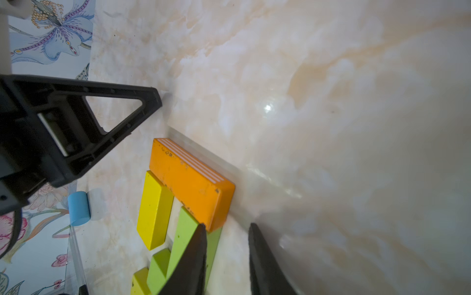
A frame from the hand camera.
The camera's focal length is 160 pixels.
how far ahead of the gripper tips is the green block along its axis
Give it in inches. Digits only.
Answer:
0.4
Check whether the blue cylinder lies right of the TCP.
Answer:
No.
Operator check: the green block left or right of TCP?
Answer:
left
